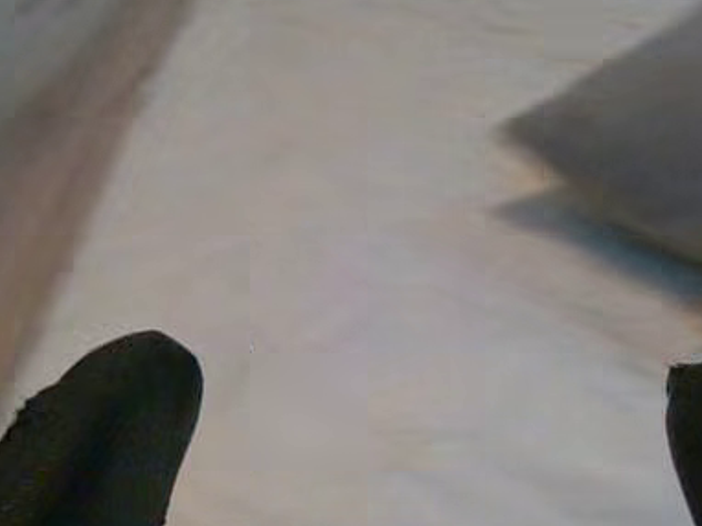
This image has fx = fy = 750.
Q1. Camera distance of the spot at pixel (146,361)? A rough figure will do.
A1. 4 inches

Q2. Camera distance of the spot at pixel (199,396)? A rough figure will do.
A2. 4 inches

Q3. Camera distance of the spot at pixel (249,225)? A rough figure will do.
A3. 22 inches

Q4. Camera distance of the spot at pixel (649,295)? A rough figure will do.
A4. 18 inches

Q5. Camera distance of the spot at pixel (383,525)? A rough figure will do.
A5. 14 inches

